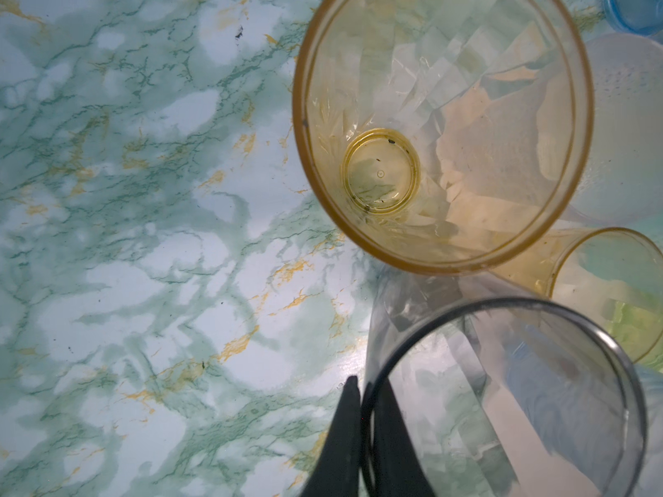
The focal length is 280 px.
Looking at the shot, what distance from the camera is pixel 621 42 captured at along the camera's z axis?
9.8 centimetres

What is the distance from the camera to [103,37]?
203 mm

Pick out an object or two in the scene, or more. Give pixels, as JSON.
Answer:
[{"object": "tall smoky grey translucent tumbler", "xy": [532, 409]}]

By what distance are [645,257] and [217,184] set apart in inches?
10.68

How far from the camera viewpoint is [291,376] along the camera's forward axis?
0.229 m

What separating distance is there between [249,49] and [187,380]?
23.2 centimetres

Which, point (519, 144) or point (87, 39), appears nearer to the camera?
point (519, 144)

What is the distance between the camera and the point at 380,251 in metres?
0.075

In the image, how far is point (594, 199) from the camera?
0.106 metres

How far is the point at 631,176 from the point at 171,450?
33.1 centimetres

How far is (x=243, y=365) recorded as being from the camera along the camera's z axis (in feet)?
0.750

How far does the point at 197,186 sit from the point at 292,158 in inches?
2.80

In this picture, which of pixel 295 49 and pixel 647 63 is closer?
pixel 647 63

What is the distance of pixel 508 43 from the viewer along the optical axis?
80 mm

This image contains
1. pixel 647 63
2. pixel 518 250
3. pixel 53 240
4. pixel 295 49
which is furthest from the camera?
pixel 53 240

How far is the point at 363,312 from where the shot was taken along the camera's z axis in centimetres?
22.1

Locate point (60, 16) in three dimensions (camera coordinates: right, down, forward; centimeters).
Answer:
(-18.0, -14.5, 20.2)

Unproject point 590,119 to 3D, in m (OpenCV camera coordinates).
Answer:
(0.072, -0.034, 0.067)
